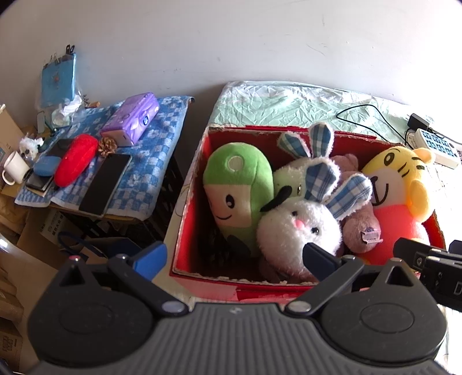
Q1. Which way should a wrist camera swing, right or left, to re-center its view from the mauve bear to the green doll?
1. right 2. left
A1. 2.

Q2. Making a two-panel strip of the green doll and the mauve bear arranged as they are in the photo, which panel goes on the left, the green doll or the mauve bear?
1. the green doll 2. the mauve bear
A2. 1.

